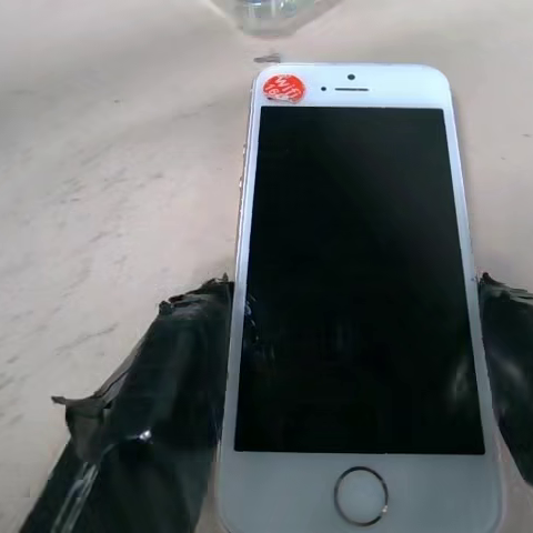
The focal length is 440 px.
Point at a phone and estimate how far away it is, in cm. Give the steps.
Pixel: (356, 278)
Endpoints: (233, 298), (476, 298)
Apparent span = 476 - 233 = 243 px
Real span ≈ 5.4 cm
Depth = focal length × real span / apparent span = 440 × 5.4 / 243 = 9.8 cm
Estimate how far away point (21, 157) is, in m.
0.121
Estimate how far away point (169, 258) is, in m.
0.109
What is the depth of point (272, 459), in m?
0.085
